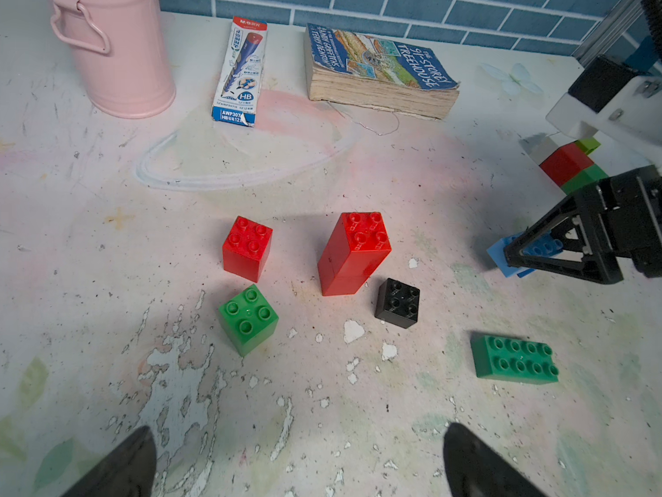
1. Suppose the image is mirrored across its vertical midline. Is the long green brick at column 515, row 358 then right or left of centre?
Left.
2. If a robot used the red cube at column 246, row 246's position as its estimate of where the tall red brick at column 355, row 253 is, which way would that estimate be off in the image, right or left?
Left.
3. After releasing the black cube at column 397, row 303, which way in the camera image should the wrist move to get to the green cube at column 248, row 318, right or left?
Left.
